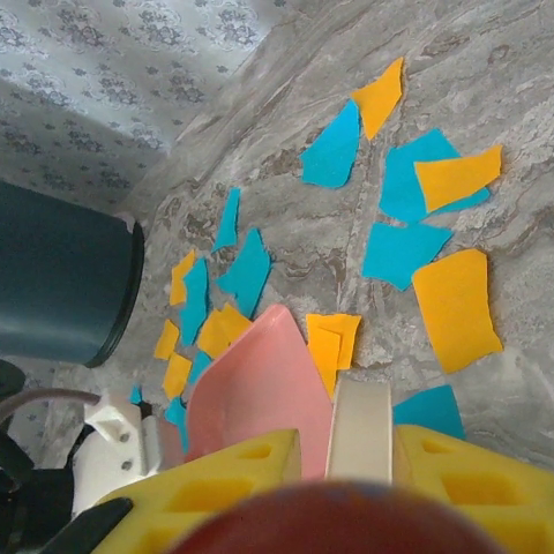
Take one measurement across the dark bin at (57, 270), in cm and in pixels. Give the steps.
Real size ≈ 21.6 cm
Edges: (39, 357), (59, 199)
Size in pixels = √((59 - 39)² + (357 - 199)²) = 159 px
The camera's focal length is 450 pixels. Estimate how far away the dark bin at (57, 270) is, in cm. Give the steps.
Distance = focal length × real size / size in pixels = 450 × 21.6 / 159 = 61.1 cm
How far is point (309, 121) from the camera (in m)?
0.421
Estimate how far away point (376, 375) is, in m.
0.288
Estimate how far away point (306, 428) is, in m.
0.317
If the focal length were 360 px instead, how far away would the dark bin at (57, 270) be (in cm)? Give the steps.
Distance = focal length × real size / size in pixels = 360 × 21.6 / 159 = 48.9 cm
